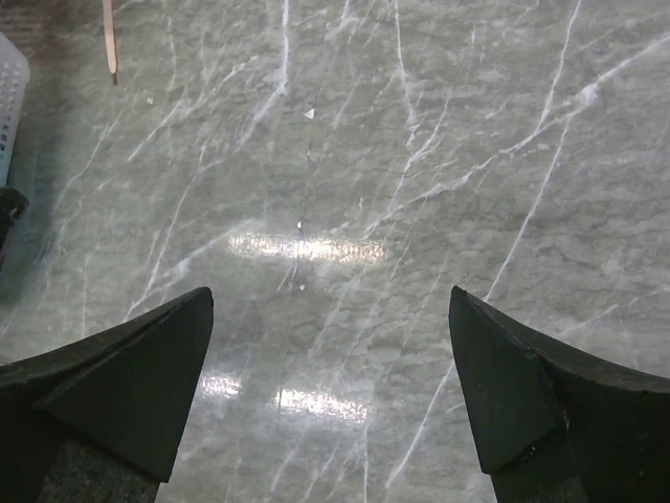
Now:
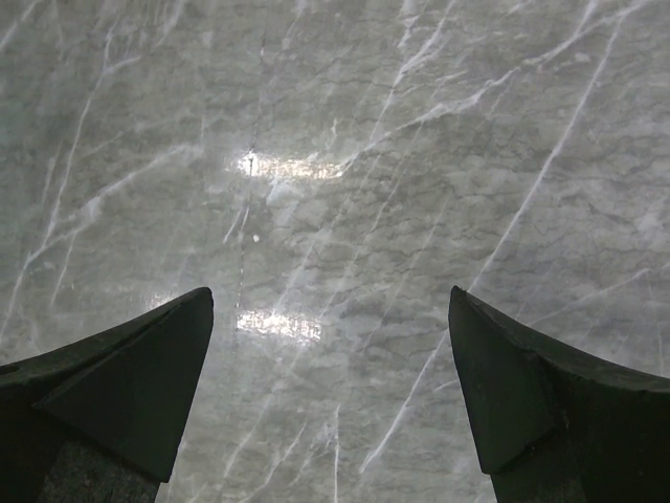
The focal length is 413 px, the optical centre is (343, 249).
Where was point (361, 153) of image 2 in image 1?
[381, 221]
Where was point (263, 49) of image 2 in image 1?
[309, 151]
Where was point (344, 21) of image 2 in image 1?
[367, 129]
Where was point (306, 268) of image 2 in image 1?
[340, 310]
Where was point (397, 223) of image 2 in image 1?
[410, 273]
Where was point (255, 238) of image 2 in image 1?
[302, 287]
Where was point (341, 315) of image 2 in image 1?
[368, 348]
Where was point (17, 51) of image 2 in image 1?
[141, 160]
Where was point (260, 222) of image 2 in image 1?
[305, 275]
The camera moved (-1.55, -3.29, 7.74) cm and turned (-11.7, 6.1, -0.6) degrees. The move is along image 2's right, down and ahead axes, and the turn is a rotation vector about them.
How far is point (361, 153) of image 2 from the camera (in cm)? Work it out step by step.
In image 1: (381, 221)
Lens distortion: small
Without the rotation = (381, 221) rotated by (11.7, -6.1, 0.6) degrees = (338, 134)
Disparity in x = 338 - 361 = -23 px
Pixels from centre = 338 - 343 = -5 px
Depth = (focal length * move right - pixels from centre * move ahead) / disparity = (413 * (-1.55) - (-5) * 7.74) / (-23) = (-640.15 - (-38.7)) / (-23) = -601.45 / (-23) = 26.2 cm
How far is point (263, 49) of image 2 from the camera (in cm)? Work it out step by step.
In image 1: (309, 151)
Lens distortion: small
Without the rotation = (309, 151) rotated by (11.7, -6.1, 0.6) degrees = (261, 53)
Disparity in y = 53 - 49 = 4 px, too small to triangulate
Depth: about 26.6 cm
